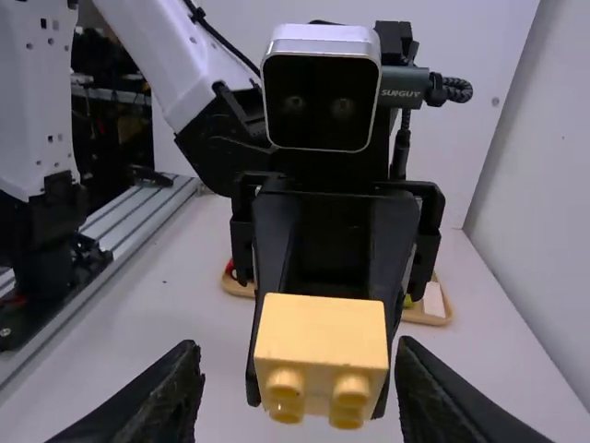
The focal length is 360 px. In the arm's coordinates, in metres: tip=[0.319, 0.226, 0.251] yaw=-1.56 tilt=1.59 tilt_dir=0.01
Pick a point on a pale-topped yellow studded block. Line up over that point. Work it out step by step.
Pale-topped yellow studded block: at (320, 351)
Going straight down, the gripper lands at: (298, 358)
Offset right in the image ≈ 0.004 m
Offset up in the image ≈ -0.005 m
Image right, in the arm's axes = (cos(yaw), sin(yaw)) = (cos(-1.56), sin(-1.56)) = (0.011, -1.000)
Image up, in the arm's axes = (-sin(yaw), cos(yaw)) = (1.000, 0.011)
Move = offset right · image right + offset up · image up = 0.004 · (0.011, -1.000) + (-0.005) · (1.000, 0.011) = (-0.005, -0.004) m
Target = tip + move = (0.319, 0.226) + (-0.005, -0.004) = (0.314, 0.222) m
Distance to move = √((-0.005)² + (-0.004)²) = 0.006 m
Lined up to begin with (within 0.02 m)? 0.006 < 0.02, so yes
